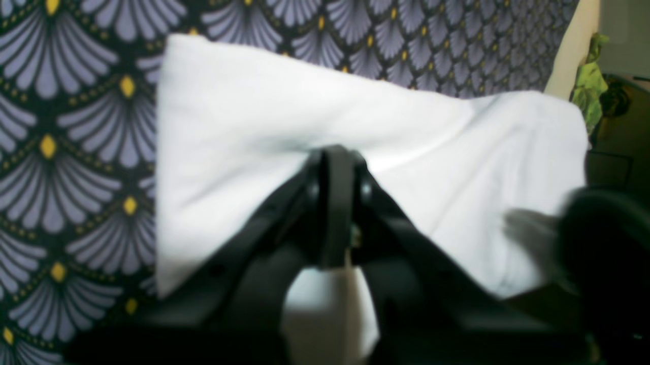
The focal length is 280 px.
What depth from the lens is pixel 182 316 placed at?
0.176 feet

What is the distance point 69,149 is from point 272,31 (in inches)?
3.32

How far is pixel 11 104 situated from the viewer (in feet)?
0.232

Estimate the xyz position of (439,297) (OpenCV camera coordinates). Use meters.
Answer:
(0.023, 0.024, 0.058)

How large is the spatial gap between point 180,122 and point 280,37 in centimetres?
5.8

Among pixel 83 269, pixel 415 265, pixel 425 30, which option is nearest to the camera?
pixel 415 265

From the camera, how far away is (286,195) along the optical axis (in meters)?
0.095

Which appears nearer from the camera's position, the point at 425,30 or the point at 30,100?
the point at 30,100

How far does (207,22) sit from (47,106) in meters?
0.056

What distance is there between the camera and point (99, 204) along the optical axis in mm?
89

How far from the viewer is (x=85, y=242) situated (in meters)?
0.088

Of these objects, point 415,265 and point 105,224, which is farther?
point 105,224

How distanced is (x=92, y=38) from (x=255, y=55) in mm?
49

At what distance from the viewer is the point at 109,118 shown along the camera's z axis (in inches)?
3.40

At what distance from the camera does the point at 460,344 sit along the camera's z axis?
42 mm

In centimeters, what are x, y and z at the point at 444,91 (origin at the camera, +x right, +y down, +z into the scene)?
(9.9, -8.2, 23.9)

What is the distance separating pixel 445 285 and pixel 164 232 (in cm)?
9.0

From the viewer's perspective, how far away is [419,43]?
19.9 cm

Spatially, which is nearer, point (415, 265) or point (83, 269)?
point (415, 265)

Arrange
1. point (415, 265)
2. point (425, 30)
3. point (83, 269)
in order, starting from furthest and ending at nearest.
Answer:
point (425, 30) → point (83, 269) → point (415, 265)

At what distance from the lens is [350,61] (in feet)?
0.506

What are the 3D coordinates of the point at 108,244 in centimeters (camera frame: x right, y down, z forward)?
(-7.5, 2.0, 9.3)

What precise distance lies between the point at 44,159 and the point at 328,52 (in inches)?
4.67
